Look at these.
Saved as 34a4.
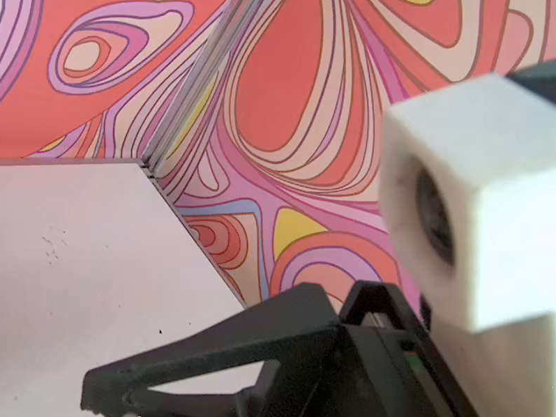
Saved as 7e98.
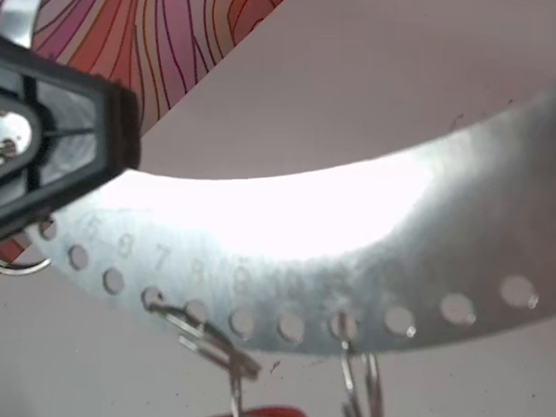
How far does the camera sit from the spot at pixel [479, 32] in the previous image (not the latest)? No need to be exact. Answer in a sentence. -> It's roughly 71 cm from the lens.
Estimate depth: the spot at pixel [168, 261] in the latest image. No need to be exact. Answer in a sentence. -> I'd say 13 cm.
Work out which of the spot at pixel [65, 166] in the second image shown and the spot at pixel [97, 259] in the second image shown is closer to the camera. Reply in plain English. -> The spot at pixel [65, 166] in the second image shown, I think.
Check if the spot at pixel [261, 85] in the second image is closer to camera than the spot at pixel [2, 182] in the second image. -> nope
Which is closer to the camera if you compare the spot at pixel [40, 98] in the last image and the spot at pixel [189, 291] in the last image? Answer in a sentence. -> The nearer one is the spot at pixel [40, 98] in the last image.
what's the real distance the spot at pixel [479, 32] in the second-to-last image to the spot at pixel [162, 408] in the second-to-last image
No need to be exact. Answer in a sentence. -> That's roughly 69 cm.
